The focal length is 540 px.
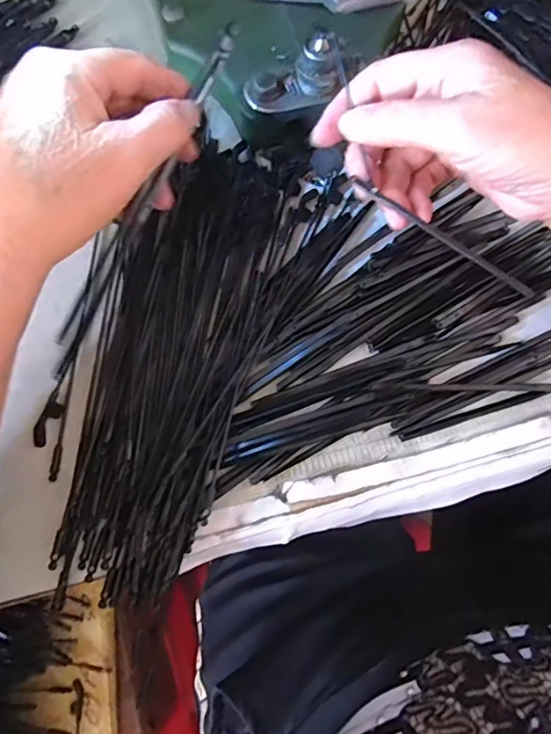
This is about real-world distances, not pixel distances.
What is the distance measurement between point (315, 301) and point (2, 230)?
0.154m

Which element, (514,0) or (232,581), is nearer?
(514,0)

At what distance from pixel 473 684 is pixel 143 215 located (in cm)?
25.8

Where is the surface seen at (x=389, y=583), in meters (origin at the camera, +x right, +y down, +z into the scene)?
(0.086, 0.160, 0.412)

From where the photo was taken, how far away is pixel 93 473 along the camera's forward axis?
0.841 feet

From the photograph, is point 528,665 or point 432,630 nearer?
point 528,665

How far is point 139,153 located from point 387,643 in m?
0.357

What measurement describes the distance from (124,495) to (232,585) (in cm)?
20.5

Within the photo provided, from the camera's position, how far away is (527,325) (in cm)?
28.8

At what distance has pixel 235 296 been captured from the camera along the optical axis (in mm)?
280

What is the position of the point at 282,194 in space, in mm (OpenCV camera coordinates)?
(4, -99, 301)

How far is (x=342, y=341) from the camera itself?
0.909ft

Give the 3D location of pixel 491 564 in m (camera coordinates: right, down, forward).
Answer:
(0.159, 0.144, 0.404)

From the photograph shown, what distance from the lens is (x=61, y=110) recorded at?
193mm

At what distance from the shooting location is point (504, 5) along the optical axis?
1.111 feet

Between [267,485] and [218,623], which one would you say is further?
[218,623]

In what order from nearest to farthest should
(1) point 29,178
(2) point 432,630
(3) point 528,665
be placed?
(1) point 29,178 → (3) point 528,665 → (2) point 432,630

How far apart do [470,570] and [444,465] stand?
7.20 inches

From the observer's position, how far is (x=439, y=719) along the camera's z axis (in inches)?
9.12

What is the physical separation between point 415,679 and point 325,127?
0.268 m

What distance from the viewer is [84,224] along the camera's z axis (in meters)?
0.202

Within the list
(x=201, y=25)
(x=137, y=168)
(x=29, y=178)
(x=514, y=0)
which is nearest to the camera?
(x=29, y=178)

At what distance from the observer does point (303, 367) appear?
0.277 meters
